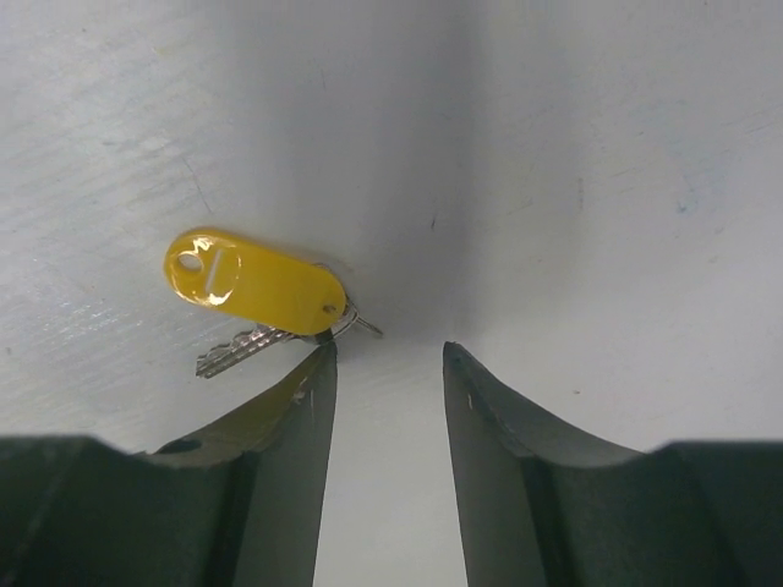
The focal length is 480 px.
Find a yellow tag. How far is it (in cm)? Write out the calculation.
Pixel: (218, 269)
Edges: (167, 254), (343, 309)
Size in the image = √((343 - 167)² + (309 - 254)²) = 184 px
Real size ≈ 4.8 cm
Depth = focal length · real size / size in the image = 480 · 4.8 / 184 = 12.5 cm
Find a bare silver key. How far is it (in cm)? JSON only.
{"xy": [248, 343], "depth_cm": 14.3}
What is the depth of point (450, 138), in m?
0.12
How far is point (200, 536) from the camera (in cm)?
5.2
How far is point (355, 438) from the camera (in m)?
0.18
